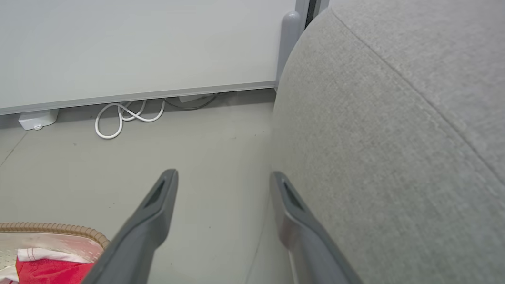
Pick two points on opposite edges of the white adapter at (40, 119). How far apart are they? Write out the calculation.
Actual span ≈ 10.1 cm
Edge pixels: (19, 122), (56, 118)
Span in the image = √((56 - 19)² + (122 - 118)²) = 37 px
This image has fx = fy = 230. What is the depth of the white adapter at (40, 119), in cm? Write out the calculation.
Distance = focal length · actual span / span in the image = 230 · 10.1 / 37 = 62.8 cm
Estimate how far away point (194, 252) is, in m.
0.409
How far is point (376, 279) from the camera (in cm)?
11.7
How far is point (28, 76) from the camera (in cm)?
55.2
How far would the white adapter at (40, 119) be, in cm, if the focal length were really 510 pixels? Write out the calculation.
Distance = focal length · actual span / span in the image = 510 · 10.1 / 37 = 139.2 cm
